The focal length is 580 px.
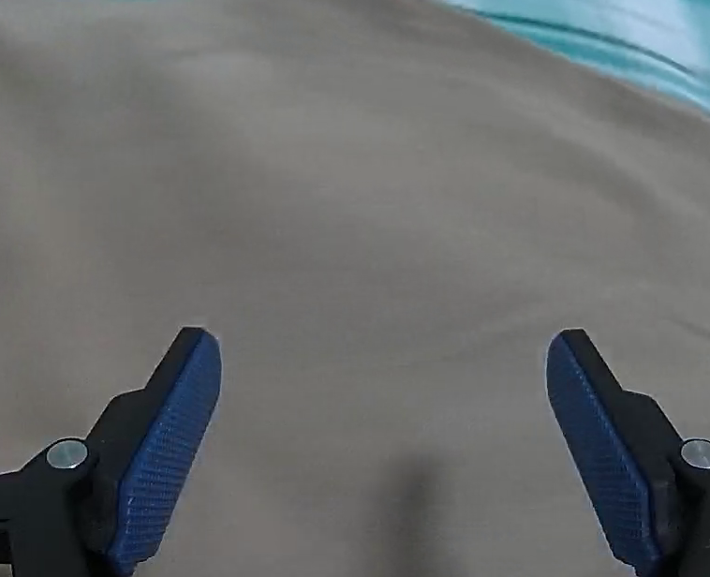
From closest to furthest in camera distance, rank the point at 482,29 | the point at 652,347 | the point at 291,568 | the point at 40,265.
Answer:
the point at 291,568 < the point at 40,265 < the point at 652,347 < the point at 482,29

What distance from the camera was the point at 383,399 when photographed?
17.7cm

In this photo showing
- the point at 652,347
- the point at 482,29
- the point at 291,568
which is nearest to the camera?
the point at 291,568

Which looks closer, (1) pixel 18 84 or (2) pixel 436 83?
(1) pixel 18 84

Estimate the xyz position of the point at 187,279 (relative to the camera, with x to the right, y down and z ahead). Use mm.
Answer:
(-53, -2, 178)

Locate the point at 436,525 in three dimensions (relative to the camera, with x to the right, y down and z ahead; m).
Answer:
(0.022, 0.069, 0.156)

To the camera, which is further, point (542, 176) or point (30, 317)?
point (542, 176)

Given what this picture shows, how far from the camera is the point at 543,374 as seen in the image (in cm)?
19.0

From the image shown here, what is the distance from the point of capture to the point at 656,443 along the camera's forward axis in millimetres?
81

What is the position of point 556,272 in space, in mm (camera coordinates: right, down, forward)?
(74, -5, 205)

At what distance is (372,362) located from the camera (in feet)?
0.60

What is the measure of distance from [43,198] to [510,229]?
0.17 m

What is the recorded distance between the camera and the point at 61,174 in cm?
17.9

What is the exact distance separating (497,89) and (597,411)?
0.18 meters

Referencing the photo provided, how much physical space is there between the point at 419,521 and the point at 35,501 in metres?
0.11

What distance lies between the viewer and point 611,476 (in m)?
0.08

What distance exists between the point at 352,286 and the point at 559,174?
3.99 inches

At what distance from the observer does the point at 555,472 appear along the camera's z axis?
0.17 m

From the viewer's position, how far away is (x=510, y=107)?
0.769 ft

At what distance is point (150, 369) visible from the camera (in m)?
0.17

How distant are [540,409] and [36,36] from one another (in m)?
0.23

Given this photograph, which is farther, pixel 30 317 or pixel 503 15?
pixel 503 15
